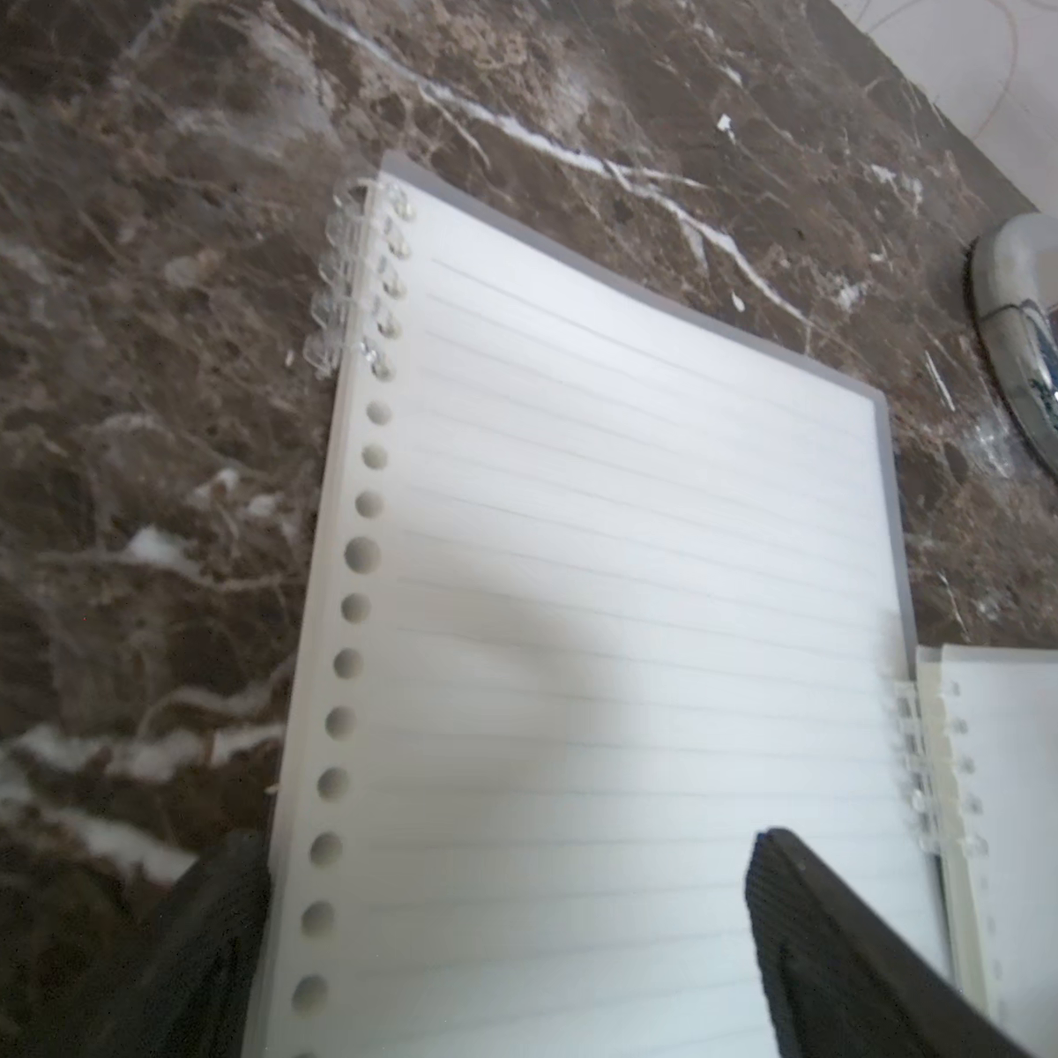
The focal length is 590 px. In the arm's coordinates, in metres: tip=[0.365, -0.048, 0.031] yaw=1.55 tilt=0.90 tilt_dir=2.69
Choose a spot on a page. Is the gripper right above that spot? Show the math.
Page: pixel (600, 659)
Going straight down, the gripper lands at: (456, 846)
Gap right in the image ≈ 0.034 m
Gap up in the image ≈ 0.035 m
Image right, in the arm's axes = (cos(yaw), sin(yaw)) = (cos(1.55), sin(1.55)) = (0.021, 1.000)
Image up, in the arm's axes = (-sin(yaw), cos(yaw)) = (-1.000, 0.021)
Move = gap right · image right + gap up · image up = 0.034 · (0.021, 1.000) + 0.035 · (-1.000, 0.021) = (-0.034, 0.035) m
Target = tip + move = (0.365, -0.048) + (-0.034, 0.035) = (0.331, -0.013) m
Length of the move = √((-0.034)² + 0.035²) = 0.049 m
Lined up (within 0.02 m)? 0.049 ≥ 0.02, so no
